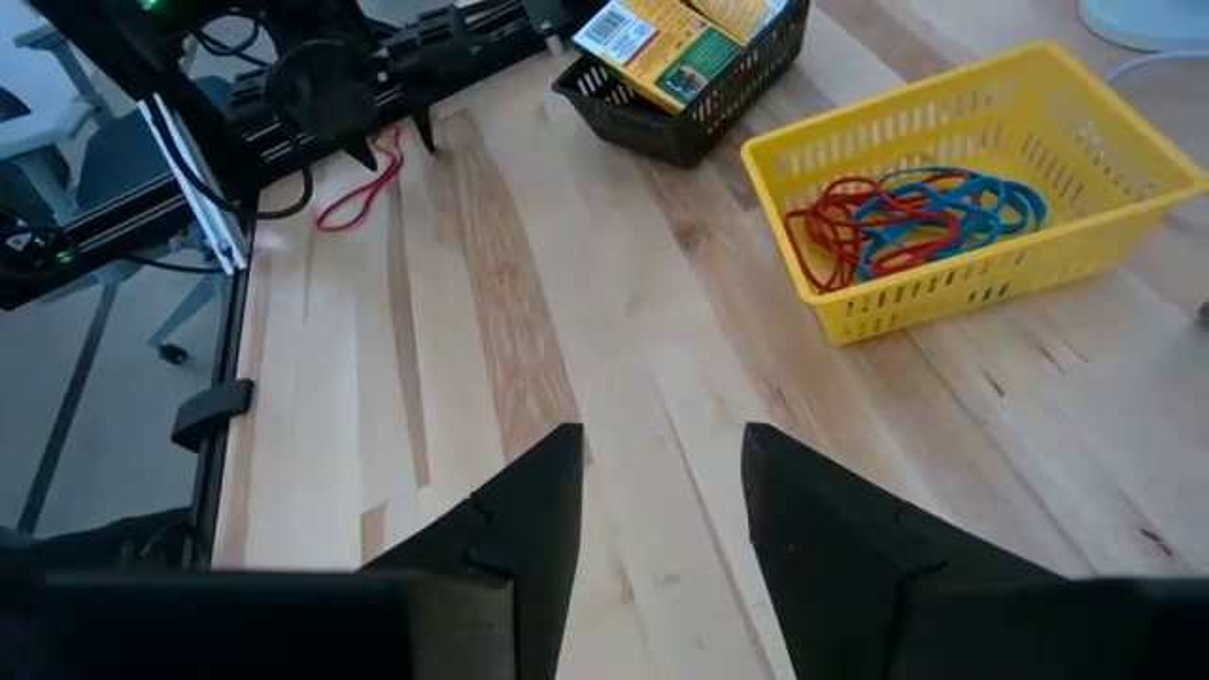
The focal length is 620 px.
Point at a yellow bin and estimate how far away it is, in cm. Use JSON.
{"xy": [1013, 116], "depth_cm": 31.3}
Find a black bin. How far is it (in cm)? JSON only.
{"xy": [631, 123], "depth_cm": 38.7}
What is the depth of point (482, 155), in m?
0.490
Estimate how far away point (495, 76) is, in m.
0.552
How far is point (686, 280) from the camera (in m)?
0.355
